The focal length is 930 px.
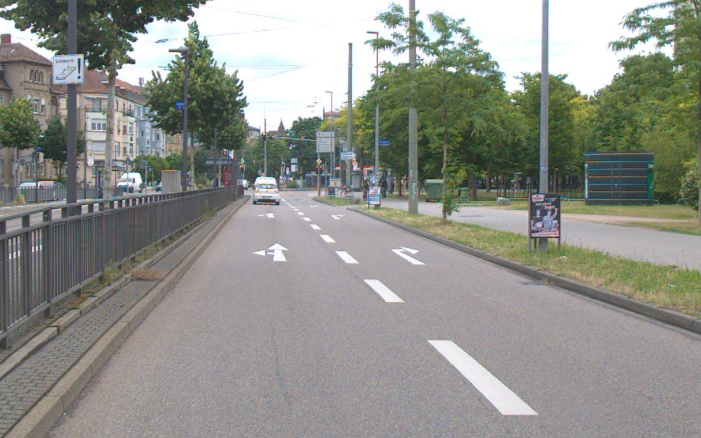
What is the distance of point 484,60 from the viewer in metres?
30.9

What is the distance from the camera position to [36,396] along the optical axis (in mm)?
5813

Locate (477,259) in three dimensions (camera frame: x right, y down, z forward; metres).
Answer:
(2.59, 0.79, 19.09)

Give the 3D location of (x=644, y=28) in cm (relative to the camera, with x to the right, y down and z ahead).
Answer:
(825, -510, 2628)

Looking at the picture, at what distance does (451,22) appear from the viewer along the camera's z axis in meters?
30.7

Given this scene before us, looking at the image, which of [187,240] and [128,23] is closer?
[128,23]

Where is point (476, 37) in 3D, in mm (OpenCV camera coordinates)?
(4048, -5559, 29993)

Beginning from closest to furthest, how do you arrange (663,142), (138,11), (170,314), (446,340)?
(446,340)
(170,314)
(138,11)
(663,142)

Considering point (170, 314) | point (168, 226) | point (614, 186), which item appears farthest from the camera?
point (614, 186)

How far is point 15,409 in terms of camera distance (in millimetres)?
5480

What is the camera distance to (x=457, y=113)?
3065 cm

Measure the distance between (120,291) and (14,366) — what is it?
4.52 meters

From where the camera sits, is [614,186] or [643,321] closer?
[643,321]

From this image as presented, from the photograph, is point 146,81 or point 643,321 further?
point 146,81

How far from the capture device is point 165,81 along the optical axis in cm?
3345

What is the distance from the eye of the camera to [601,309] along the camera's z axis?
465 inches

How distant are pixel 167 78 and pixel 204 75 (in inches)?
63.8

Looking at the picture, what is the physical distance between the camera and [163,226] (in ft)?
57.8

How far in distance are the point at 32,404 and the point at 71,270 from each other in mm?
3722

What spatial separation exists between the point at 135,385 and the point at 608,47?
25309mm

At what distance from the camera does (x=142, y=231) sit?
14709 millimetres

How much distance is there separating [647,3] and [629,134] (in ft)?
140

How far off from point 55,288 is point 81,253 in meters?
1.34
